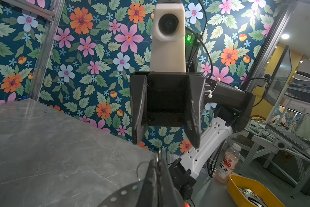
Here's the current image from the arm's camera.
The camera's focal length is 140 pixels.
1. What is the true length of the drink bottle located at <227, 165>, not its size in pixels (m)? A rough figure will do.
0.20 m.
